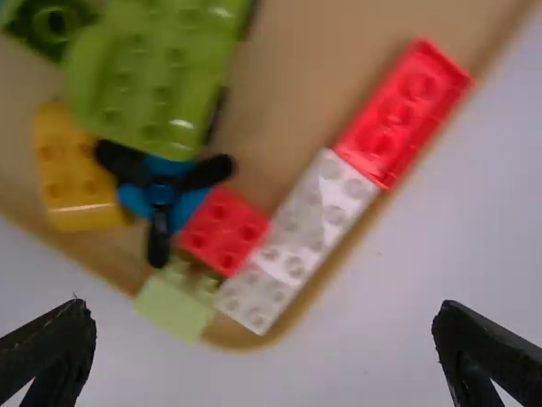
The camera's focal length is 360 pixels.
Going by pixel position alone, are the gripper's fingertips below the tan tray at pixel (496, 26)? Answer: Yes.
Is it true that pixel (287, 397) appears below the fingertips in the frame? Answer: Yes.
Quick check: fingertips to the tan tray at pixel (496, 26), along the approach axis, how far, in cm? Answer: 11.8 centimetres.
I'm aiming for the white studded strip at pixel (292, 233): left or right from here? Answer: Right.
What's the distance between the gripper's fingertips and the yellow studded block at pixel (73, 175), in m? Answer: 0.106 metres.
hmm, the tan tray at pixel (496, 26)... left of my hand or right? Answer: Right.
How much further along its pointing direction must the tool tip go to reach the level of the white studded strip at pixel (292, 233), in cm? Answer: 7.3 centimetres.
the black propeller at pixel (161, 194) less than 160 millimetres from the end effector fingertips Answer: Yes.
